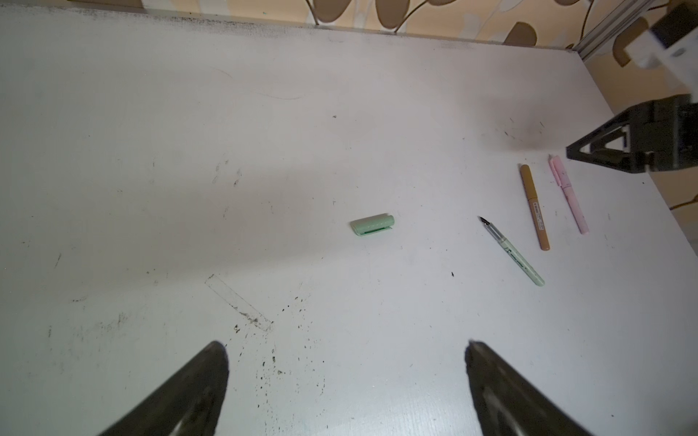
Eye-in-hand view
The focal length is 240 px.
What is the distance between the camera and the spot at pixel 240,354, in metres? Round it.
0.25
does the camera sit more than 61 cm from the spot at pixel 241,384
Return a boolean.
False
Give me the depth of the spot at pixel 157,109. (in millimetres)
321
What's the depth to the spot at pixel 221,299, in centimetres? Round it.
27
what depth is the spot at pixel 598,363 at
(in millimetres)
337
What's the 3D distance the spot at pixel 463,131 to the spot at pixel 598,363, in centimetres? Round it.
37
